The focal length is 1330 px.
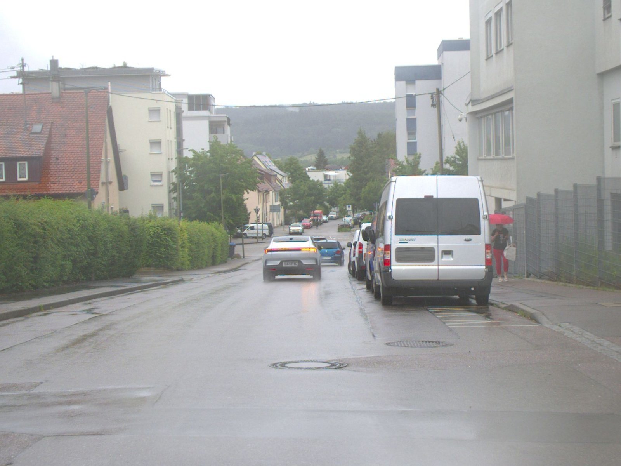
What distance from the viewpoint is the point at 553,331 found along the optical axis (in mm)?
17248

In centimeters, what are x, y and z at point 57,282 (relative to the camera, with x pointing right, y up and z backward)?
(-661, -127, -3469)

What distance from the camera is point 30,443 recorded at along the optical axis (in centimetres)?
916

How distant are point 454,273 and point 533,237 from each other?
1472 centimetres

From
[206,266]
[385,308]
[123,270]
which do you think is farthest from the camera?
[206,266]

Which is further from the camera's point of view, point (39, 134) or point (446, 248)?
point (39, 134)

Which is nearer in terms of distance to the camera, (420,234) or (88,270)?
(420,234)

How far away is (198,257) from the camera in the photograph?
2679 inches

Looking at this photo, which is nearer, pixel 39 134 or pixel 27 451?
pixel 27 451

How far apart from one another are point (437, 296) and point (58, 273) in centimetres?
1368

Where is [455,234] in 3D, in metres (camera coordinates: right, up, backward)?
(2.52, -0.03, -23.06)

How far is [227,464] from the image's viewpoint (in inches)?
319

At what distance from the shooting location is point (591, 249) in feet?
93.8

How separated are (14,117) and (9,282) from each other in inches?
1649

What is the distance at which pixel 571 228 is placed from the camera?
31.0 meters

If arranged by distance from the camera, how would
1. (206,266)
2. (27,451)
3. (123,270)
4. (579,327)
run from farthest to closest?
(206,266) → (123,270) → (579,327) → (27,451)

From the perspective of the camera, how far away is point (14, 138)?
223ft

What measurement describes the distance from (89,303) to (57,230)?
535 cm

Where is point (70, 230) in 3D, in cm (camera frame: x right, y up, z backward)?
(-645, 6, -3575)

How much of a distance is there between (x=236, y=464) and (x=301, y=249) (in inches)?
1425

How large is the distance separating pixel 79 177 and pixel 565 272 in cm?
3921

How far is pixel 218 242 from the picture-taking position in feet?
246

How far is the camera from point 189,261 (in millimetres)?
66079
